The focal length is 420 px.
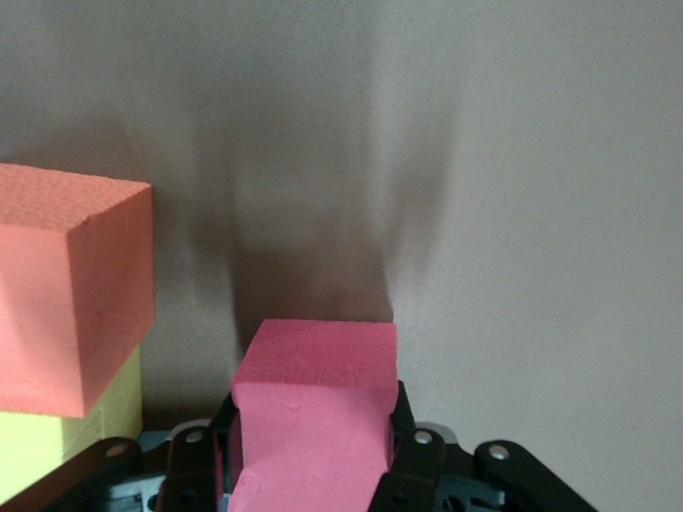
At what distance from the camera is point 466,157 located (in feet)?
0.533

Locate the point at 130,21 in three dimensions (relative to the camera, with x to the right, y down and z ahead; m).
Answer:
(-0.073, -0.081, 0.140)

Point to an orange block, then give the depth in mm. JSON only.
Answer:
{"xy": [69, 293], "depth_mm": 110}

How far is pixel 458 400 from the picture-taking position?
207mm

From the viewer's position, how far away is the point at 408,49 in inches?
5.79

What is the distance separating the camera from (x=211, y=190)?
162mm

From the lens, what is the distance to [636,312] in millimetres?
193

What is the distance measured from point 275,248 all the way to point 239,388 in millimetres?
62

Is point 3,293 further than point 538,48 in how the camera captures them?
No

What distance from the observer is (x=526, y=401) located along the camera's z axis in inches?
8.26

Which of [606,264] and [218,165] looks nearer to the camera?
[218,165]

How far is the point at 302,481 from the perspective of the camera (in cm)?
13.5

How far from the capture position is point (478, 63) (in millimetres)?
150

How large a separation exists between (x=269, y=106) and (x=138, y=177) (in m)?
0.058

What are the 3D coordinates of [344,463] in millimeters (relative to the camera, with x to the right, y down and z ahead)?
(0, 65, 133)

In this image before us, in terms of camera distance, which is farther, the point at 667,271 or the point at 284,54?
the point at 667,271

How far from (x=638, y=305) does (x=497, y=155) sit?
10.4cm

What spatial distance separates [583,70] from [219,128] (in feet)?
0.450
